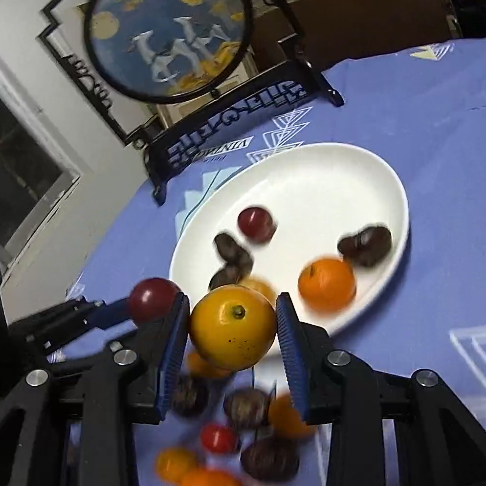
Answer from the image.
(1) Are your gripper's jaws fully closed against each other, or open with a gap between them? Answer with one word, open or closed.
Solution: Open
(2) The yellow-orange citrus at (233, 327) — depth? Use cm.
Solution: approx. 10 cm
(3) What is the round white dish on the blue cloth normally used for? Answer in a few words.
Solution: Holding or serving food
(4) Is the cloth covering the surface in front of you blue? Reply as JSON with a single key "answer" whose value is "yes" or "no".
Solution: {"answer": "yes"}
